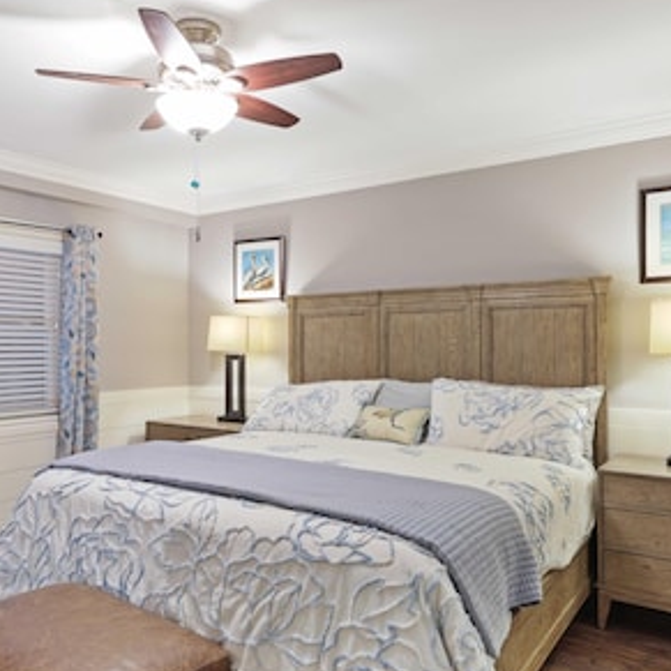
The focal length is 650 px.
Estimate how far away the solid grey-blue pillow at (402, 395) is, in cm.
374.8
